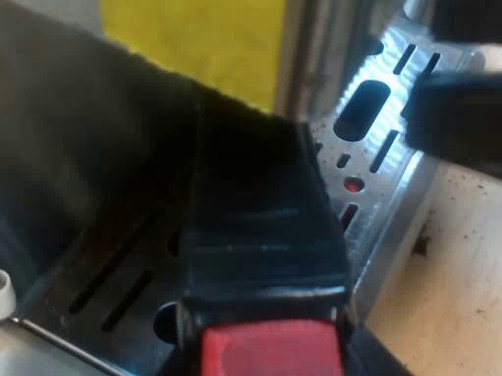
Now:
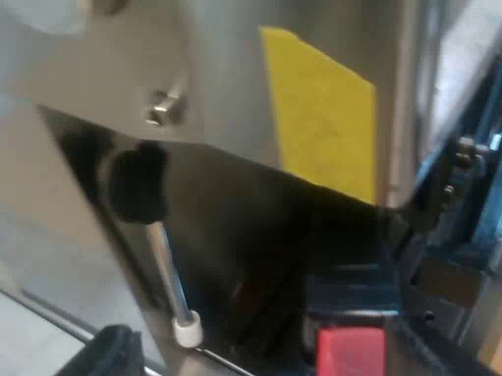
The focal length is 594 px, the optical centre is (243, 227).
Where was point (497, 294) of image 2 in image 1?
[389, 256]
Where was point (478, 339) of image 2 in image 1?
[367, 309]
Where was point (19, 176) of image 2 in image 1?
out of view
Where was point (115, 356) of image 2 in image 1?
on the gripper
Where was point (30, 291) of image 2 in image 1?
out of view
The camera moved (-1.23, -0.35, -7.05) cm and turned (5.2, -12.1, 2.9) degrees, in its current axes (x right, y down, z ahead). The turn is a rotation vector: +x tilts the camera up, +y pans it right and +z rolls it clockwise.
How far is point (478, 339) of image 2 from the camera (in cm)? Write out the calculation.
In image 1: (367, 309)
Lens distortion: small
Without the rotation = (367, 309) rotated by (-5.2, 12.1, -2.9) degrees = (516, 363)
Disparity in x = 516 - 478 = 38 px
Pixels from centre = 516 - 243 = 273 px
Depth = (focal length × move right - pixels from centre × move ahead) / disparity = (594 × (-1.23) - 273 × (-7.05)) / 38 = (-730.62 - (-1924.65)) / 38 = 1194.03 / 38 = 31.4 cm
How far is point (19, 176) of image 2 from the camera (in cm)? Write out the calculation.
In image 1: out of view, so can't triangulate
Depth ≈ 26.9 cm
